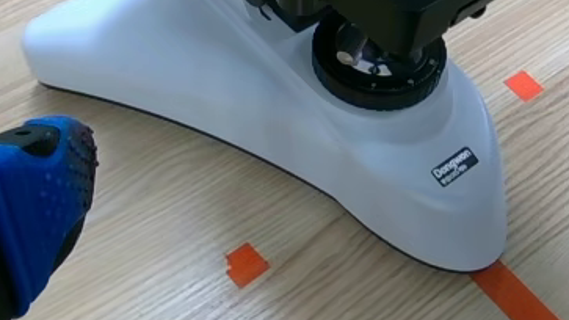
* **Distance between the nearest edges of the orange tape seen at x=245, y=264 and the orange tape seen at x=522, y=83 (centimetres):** 19.6 cm
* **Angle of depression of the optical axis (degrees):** 56°
